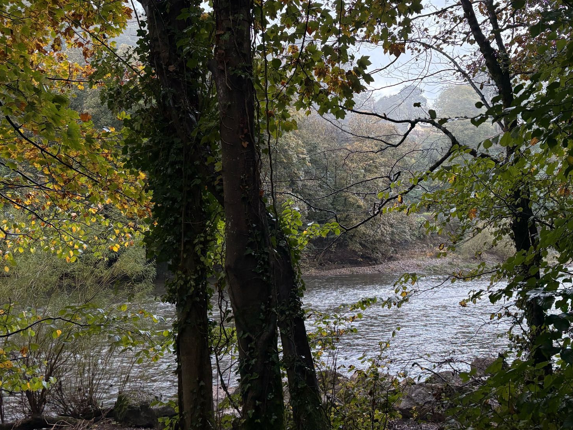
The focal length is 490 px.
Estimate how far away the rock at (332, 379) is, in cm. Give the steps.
Opposite edges: (317, 379), (348, 379)
Actual size ~ 31.5 cm
Size in pixels = 348 - 317 = 31 px
Distance from the camera = focal length * actual size / size in pixels = 490 * 31.5 / 31 = 497.9 cm
